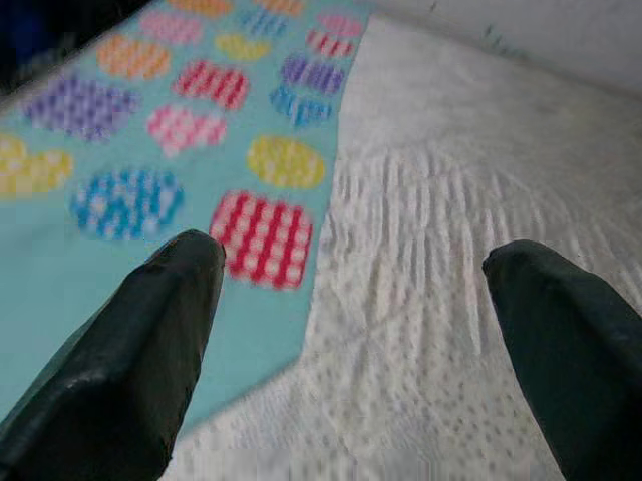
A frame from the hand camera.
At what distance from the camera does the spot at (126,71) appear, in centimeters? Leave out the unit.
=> 71.9
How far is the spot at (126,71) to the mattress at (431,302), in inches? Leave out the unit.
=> 25.4
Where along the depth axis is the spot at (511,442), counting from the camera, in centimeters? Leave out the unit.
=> 44.1
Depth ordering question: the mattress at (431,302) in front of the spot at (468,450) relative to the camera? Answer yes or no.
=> no
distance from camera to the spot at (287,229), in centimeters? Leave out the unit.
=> 56.9
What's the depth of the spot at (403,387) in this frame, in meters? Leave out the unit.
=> 0.457
